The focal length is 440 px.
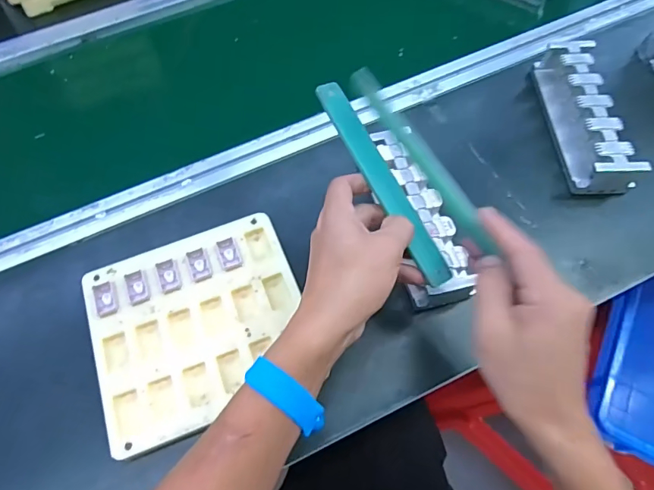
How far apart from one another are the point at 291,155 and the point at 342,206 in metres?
0.225

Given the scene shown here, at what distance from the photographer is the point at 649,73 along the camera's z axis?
1.995 ft

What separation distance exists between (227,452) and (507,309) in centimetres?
20.7

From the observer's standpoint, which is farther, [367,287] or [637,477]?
[637,477]

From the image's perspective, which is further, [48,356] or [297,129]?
[297,129]

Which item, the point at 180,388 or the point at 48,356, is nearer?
the point at 180,388

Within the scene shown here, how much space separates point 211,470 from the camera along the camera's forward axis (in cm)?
27.4

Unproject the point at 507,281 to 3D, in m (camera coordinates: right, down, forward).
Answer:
(0.122, 0.025, 0.324)

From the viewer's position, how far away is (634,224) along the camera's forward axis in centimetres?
50.4

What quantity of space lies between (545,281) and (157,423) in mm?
325

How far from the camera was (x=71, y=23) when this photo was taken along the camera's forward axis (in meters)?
0.632

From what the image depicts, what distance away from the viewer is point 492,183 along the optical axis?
0.526 meters

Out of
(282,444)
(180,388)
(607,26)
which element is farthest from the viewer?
(607,26)

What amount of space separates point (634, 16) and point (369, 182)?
20.35 inches

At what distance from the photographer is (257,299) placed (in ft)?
1.405

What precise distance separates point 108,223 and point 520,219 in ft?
1.497

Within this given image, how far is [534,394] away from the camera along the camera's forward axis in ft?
0.989

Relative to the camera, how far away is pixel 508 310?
1.043 ft

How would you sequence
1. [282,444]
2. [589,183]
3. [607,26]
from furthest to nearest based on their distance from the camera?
1. [607,26]
2. [589,183]
3. [282,444]

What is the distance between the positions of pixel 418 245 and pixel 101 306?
11.90 inches

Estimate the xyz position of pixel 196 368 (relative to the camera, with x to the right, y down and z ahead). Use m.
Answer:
(-0.122, 0.112, 0.402)

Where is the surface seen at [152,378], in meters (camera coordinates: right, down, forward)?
(-0.160, 0.121, 0.393)

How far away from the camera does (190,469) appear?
0.906ft
